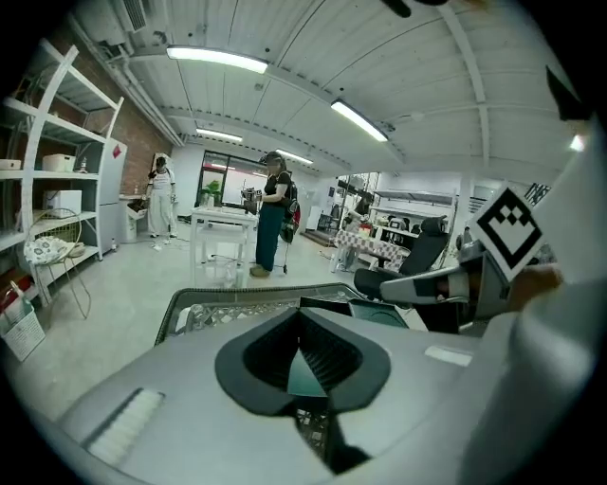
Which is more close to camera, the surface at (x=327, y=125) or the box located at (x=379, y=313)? box located at (x=379, y=313)
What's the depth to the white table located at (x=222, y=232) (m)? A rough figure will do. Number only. 1.4
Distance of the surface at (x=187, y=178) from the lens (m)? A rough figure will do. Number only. 3.8
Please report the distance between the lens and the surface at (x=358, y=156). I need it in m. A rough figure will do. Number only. 3.8
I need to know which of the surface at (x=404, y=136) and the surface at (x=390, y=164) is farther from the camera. surface at (x=390, y=164)
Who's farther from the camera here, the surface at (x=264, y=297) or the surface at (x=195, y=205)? surface at (x=195, y=205)
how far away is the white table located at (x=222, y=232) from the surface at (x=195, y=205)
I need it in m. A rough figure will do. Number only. 4.2
